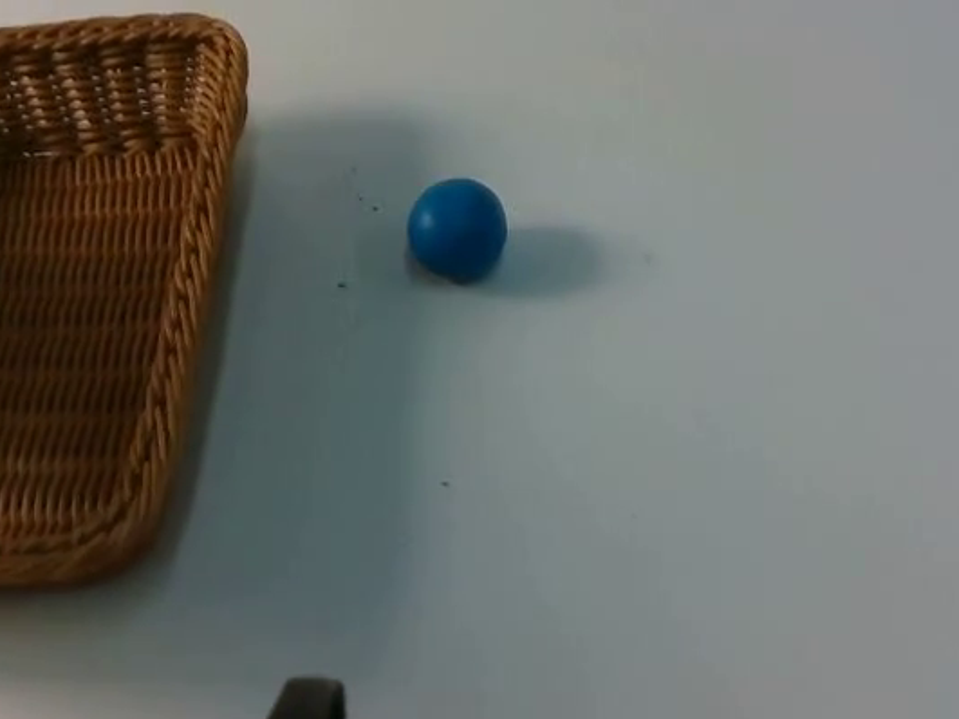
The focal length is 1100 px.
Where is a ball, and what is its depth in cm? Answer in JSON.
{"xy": [456, 228], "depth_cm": 46.8}
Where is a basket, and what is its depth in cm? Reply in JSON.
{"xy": [201, 271], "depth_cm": 46.7}
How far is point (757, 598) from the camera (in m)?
0.399
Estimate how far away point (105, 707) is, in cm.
41.7
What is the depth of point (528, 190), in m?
0.524
